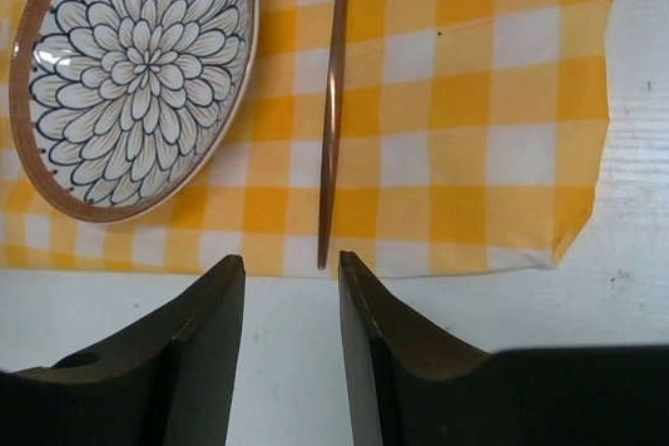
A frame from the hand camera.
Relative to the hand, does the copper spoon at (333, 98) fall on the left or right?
right
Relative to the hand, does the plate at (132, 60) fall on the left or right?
left
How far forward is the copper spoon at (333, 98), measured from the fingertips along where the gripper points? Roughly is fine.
12 cm
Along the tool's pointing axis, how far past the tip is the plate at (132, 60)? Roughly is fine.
20 cm
